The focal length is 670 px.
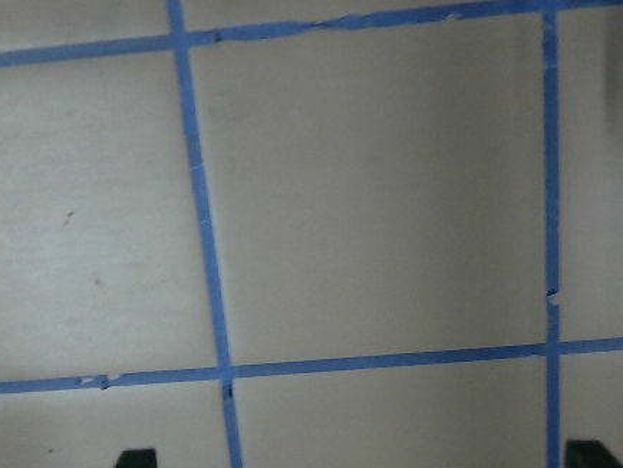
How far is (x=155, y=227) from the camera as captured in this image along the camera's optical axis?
46.9cm

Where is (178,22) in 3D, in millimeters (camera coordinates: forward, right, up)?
(431, -86, 138)

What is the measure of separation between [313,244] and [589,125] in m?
0.201

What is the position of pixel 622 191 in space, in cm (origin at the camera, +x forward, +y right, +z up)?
(45.4, 21.1, 2.9)

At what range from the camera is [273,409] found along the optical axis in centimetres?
50.6

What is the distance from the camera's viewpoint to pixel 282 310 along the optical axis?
0.484 m

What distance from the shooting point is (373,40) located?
431 mm

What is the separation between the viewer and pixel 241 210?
0.464 meters

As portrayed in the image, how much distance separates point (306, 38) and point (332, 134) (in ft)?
0.213

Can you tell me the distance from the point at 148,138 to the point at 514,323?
289mm

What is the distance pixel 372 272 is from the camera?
1.557 ft

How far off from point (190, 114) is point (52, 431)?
10.63 inches

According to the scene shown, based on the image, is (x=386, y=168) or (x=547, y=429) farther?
(x=547, y=429)

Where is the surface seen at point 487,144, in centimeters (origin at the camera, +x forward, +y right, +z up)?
(44.8, 11.8, 6.0)

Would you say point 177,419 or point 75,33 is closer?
point 75,33

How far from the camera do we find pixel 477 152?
0.449 m

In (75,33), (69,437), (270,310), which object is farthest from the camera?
(69,437)

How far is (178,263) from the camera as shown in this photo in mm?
476

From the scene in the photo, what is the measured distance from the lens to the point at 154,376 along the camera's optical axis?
50.2 centimetres

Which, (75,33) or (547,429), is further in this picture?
(547,429)

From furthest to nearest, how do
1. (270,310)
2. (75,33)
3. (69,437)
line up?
(69,437) → (270,310) → (75,33)

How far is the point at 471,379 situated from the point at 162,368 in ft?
0.750

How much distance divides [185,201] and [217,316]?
0.288ft
